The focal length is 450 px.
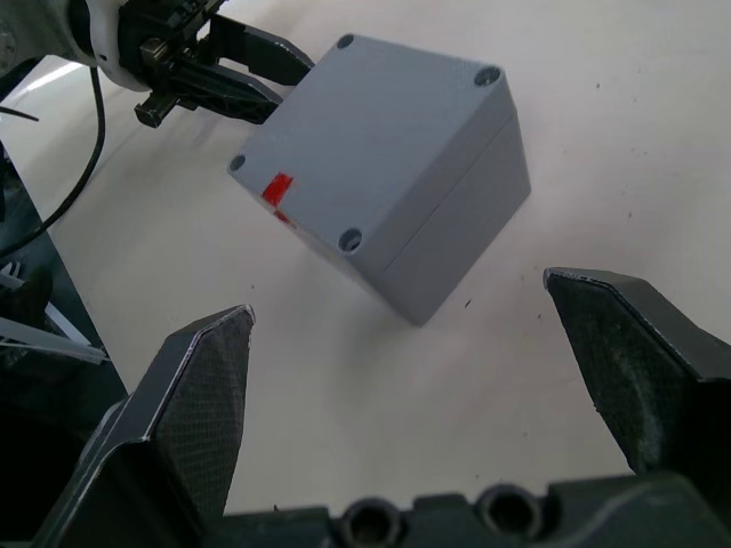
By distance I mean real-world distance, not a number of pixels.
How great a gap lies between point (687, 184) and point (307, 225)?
0.432 ft

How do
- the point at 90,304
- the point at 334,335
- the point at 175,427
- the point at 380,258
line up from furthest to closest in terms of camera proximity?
the point at 90,304 → the point at 334,335 → the point at 380,258 → the point at 175,427

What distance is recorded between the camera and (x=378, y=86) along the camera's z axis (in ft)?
0.49

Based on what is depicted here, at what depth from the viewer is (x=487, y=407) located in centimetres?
14.3

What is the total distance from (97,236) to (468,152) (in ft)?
0.81

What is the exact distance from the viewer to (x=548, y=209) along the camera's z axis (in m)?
0.17

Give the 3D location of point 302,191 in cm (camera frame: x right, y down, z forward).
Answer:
(-2.0, -2.5, 13.9)

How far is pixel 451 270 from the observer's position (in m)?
0.16

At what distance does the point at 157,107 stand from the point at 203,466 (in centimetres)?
22.9

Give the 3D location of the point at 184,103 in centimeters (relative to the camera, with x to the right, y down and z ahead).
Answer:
(-10.8, -10.0, 26.3)

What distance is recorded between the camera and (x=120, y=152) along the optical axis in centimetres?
31.8

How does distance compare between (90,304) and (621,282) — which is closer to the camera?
(621,282)

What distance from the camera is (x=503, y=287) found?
0.16m

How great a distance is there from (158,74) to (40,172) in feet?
0.62

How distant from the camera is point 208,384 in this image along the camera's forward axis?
0.252 feet

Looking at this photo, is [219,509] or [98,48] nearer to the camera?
[219,509]

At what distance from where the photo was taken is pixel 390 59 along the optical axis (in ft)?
0.50

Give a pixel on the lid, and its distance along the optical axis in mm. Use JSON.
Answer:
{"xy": [363, 137], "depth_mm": 139}
